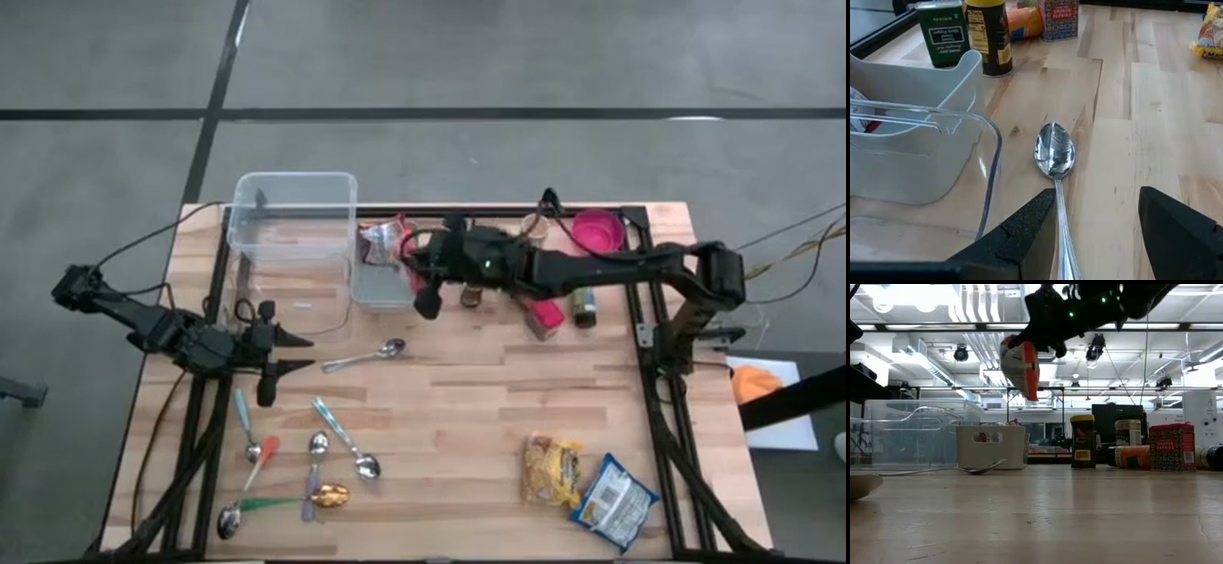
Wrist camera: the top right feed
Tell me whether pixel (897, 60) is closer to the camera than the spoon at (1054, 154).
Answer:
no
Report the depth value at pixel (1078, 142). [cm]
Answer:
Close to 30.6 cm.
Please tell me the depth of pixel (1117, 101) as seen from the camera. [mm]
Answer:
The camera is 361 mm from pixel (1117, 101).
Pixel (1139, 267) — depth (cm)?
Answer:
Pixel (1139, 267) sits about 19.9 cm away.
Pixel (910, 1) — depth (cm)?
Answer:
The camera is 61.6 cm from pixel (910, 1).
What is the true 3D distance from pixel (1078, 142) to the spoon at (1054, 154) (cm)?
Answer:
I get 4.6 cm.
